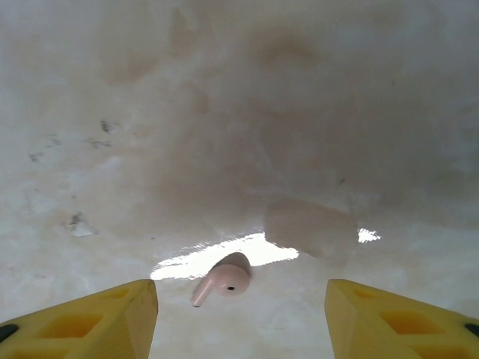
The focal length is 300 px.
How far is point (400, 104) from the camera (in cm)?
11.5
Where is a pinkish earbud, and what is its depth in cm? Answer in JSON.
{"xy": [230, 280], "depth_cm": 14.2}
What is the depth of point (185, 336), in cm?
15.6
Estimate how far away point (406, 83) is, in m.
0.113
